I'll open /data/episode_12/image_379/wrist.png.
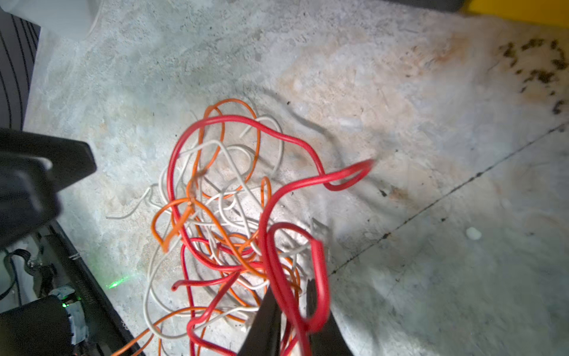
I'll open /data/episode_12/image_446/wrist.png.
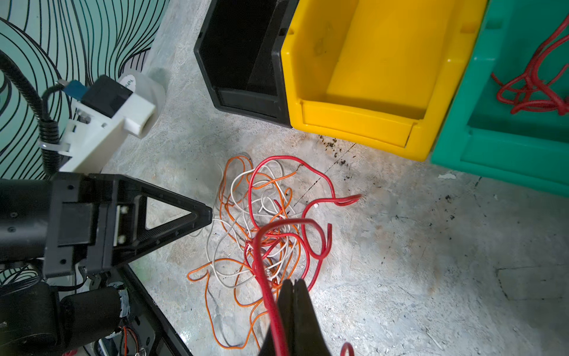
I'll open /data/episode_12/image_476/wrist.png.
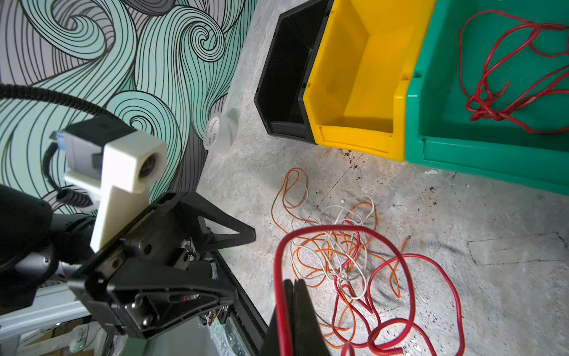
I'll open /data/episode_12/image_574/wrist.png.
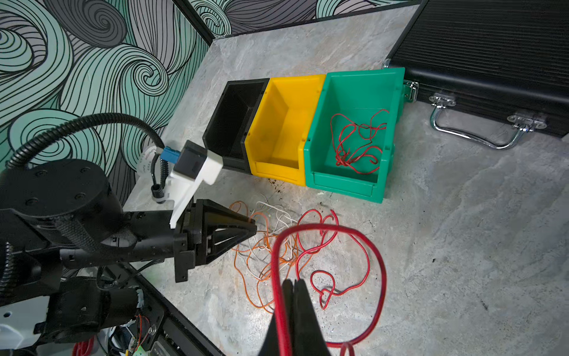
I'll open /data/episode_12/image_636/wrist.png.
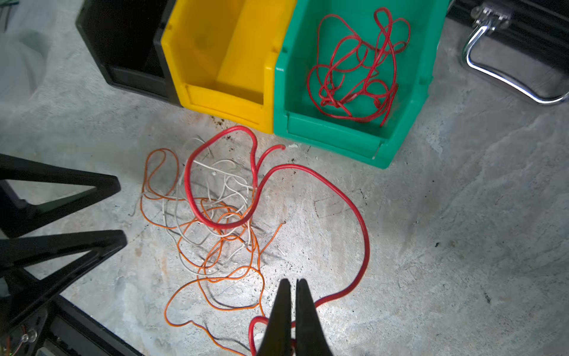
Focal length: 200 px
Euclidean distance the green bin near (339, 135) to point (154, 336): 12.1 inches.
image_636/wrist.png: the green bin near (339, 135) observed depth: 7.6 inches.
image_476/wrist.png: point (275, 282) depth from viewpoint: 3.5 inches.
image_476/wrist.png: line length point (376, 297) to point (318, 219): 4.4 inches.
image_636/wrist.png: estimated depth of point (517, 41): 7.9 inches.
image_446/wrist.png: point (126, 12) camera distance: 17.1 inches.
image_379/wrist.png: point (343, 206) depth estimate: 4.2 inches.
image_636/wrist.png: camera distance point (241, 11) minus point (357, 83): 1.6 inches.
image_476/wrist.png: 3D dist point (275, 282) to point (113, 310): 5.3 inches.
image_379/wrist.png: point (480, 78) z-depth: 3.3 inches.
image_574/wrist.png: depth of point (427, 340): 9.3 inches.
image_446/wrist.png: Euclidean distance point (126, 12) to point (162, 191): 19.8 inches.
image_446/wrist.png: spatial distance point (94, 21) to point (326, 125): 21.4 inches.
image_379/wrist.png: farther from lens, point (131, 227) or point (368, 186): Point (131, 227).
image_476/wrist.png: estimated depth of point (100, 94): 19.1 inches.
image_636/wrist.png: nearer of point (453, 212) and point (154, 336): Point (453, 212).
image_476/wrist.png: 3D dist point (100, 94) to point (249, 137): 15.1 inches.
